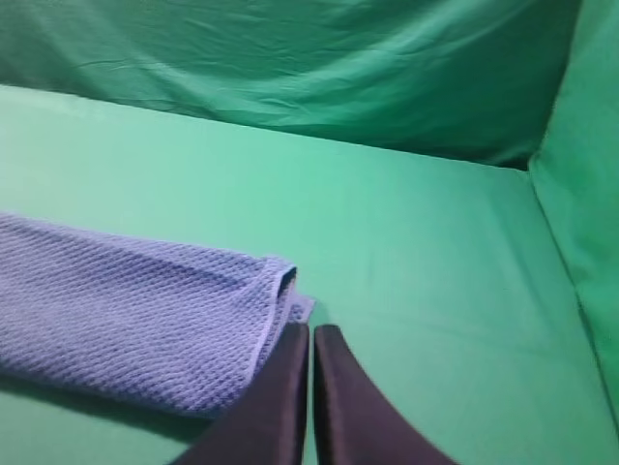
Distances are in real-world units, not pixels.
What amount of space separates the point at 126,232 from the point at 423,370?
35.6 cm

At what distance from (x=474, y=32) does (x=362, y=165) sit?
20.9cm

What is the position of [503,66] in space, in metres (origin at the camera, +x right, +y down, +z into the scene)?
(0.254, -0.227, 0.737)

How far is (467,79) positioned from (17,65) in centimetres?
68.8

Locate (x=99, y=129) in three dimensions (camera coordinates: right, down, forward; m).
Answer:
(-0.282, -0.169, 0.834)

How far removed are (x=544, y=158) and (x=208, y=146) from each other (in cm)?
44.8

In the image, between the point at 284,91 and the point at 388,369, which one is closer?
the point at 388,369

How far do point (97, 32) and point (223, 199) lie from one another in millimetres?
353

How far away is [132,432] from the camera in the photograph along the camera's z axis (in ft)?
1.555

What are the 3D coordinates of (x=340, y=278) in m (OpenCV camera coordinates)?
(0.044, 0.031, 0.620)

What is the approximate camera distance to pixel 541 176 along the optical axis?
2.543 ft

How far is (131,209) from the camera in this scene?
697 mm

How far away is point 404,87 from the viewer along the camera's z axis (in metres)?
0.787

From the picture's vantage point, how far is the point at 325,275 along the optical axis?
2.037ft

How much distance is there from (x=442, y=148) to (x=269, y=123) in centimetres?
25.7

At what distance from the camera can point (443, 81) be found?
0.769 meters

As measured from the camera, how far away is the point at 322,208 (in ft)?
2.329

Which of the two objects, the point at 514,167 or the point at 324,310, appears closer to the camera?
the point at 324,310

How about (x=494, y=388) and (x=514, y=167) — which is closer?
(x=494, y=388)

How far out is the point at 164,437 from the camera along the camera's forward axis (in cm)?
47.2

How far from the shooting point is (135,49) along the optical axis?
864 millimetres
